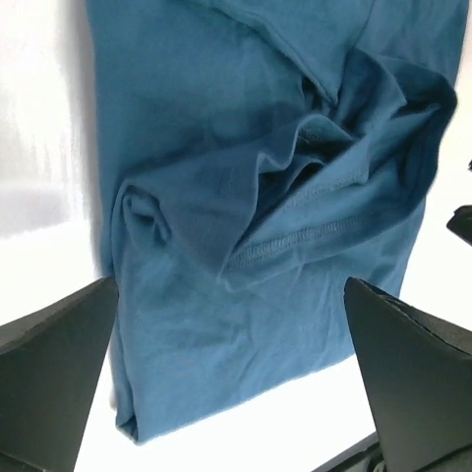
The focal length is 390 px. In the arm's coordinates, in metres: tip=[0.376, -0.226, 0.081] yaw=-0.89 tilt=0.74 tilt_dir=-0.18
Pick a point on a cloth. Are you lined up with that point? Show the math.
Cloth: pixel (271, 130)
Spot straight below the gripper: (193, 259)
Gap right in the picture ≈ 0.057 m
Gap up in the picture ≈ 0.048 m
Picture right, in the arm's axes = (cos(yaw), sin(yaw)) = (cos(-0.89), sin(-0.89)) = (0.629, -0.777)
Picture up, in the arm's axes = (-sin(yaw), cos(yaw)) = (0.777, 0.629)
Move = gap right × picture right + gap up × picture up = 0.057 × (0.629, -0.777) + 0.048 × (0.777, 0.629) = (0.073, -0.014) m
Target = tip + move = (0.376, -0.226) + (0.073, -0.014) = (0.449, -0.240) m
Length of the move = √(0.073² + (-0.014)²) = 0.074 m
Lined up (within 0.02 m)? 0.074 ≥ 0.02, so no
